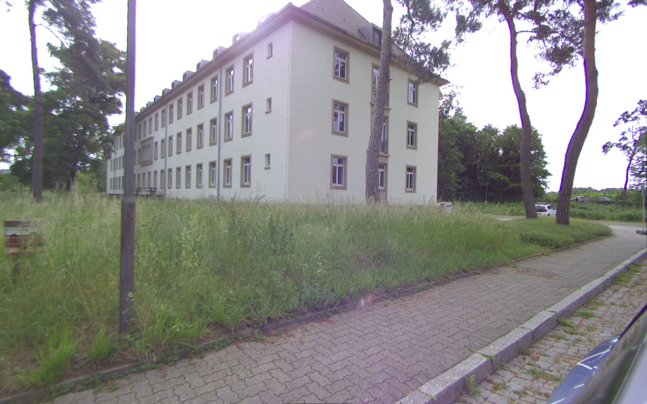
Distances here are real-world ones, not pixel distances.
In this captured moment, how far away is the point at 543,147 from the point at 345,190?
187ft

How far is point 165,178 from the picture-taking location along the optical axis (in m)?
38.3

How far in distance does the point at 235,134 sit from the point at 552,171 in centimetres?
6509

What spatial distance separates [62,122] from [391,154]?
38555 millimetres

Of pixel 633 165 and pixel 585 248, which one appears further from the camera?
pixel 633 165

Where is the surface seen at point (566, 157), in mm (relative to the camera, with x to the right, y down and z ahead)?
(11038, -1756, 14917)

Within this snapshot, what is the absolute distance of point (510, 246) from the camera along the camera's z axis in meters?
8.38

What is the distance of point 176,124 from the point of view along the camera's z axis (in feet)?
117

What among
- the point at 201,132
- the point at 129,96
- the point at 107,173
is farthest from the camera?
the point at 107,173

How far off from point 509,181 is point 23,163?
76.1 m

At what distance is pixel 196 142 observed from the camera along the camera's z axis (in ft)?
102

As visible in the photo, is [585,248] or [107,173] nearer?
[585,248]

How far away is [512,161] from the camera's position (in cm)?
6712

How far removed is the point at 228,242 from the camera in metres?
4.92

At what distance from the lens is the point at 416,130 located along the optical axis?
28276 mm

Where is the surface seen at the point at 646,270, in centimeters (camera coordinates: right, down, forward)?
(783, 167, 801)

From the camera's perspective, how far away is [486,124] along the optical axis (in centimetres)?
7115

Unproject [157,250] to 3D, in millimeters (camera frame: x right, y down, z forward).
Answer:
(-2071, 643, 4281)

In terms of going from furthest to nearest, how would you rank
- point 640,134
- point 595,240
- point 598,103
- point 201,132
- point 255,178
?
point 640,134 > point 201,132 > point 255,178 > point 598,103 > point 595,240

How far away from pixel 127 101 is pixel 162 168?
40.0 m

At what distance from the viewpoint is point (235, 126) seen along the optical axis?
25108 millimetres

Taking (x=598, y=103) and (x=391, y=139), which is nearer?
(x=598, y=103)

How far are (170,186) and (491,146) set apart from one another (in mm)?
63690
